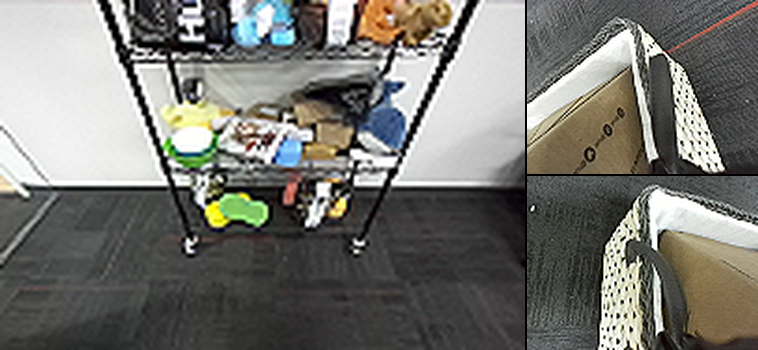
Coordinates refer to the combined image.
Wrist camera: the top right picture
the spot at pixel 718,23 observed depth (millimetres): 326
camera-to-spot at pixel 740,41 distance (millimetres): 310
distance camera to the spot at pixel 723,25 (millimetres): 321
depth reading for the spot at pixel 542,32 (millimetres): 575
